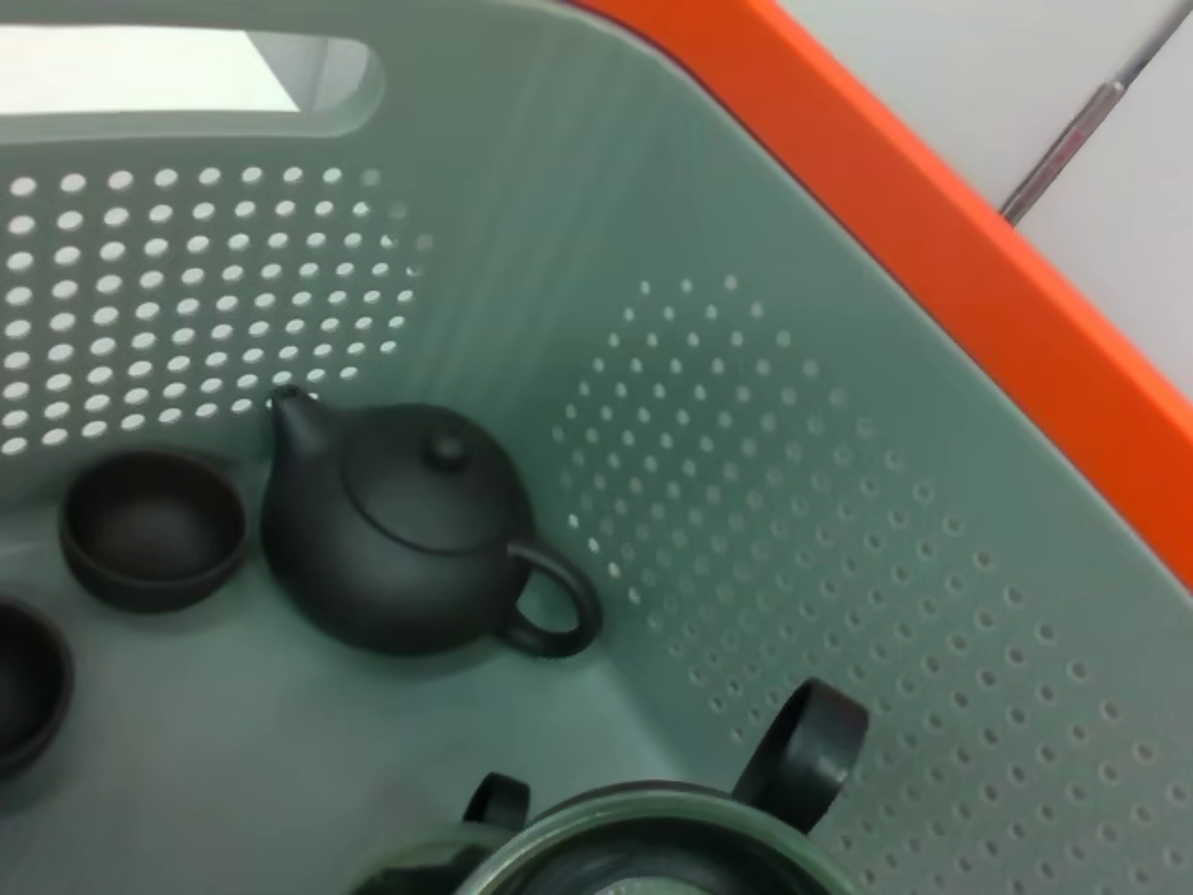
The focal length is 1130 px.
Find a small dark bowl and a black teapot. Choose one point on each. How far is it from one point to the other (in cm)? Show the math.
Small dark bowl: pixel (151, 526), depth ≈ 31.9 cm
Black teapot: pixel (399, 539), depth ≈ 31.2 cm
Offset in the image plane ≈ 7.0 cm
Depth offset = 31.9 − 31.2 = 0.7 cm
Total distance = √(offset in the image plane² + depth offset²) = √(7.0² + 0.7²) = 7.0 cm
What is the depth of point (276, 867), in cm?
28.7
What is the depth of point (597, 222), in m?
0.310
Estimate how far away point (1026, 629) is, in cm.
25.2
